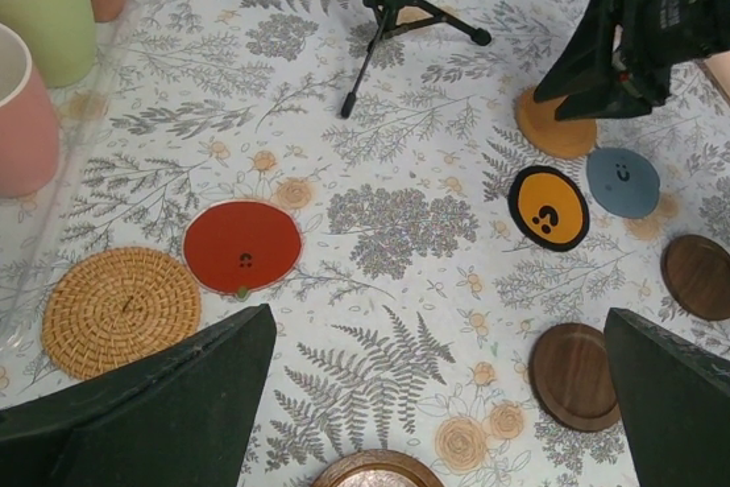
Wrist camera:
If the picture stays fixed, which way must the frame move to put the red coaster near (x=243, y=243) in the centre, left or right?
left
When adding a border on one side to centre the red coaster near (x=243, y=243), which side is left without a border, left or right?
right
